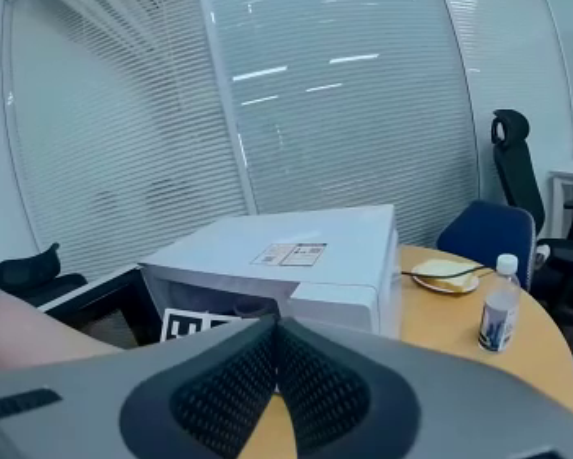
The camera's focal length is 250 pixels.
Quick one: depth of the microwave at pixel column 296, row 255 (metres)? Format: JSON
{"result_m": 0.350}

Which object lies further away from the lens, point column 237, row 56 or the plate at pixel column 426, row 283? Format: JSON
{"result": "point column 237, row 56"}

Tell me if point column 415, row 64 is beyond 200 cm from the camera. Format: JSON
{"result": false}

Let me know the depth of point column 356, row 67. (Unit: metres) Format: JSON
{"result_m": 0.865}

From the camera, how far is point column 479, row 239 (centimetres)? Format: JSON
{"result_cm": 87.6}

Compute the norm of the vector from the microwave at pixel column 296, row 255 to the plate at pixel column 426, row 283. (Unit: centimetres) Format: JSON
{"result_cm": 47.8}

